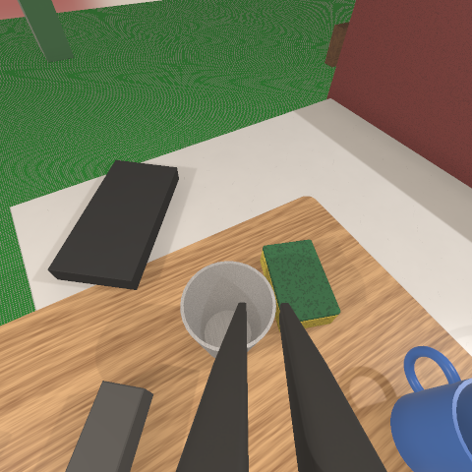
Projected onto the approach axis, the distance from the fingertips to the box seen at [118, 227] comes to 9.5 in.
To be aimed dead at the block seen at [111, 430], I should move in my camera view down.
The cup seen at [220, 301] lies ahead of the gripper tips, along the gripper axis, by 5.9 in.
